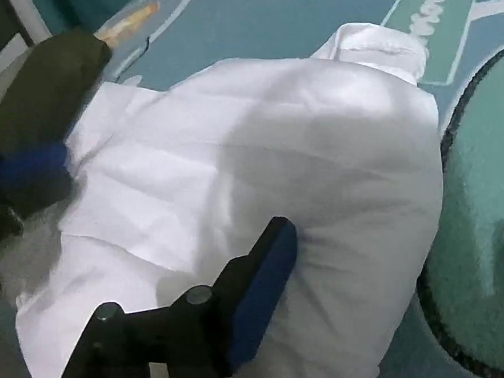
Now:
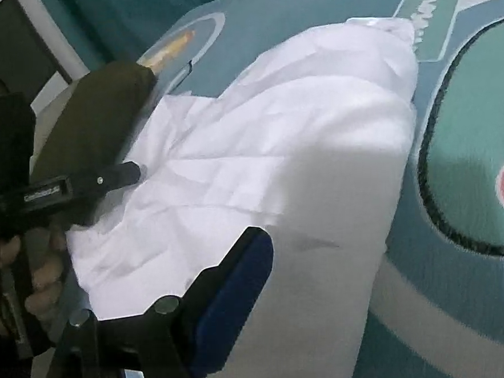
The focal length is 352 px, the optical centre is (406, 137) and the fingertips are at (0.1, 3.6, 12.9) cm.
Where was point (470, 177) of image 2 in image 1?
[487, 270]
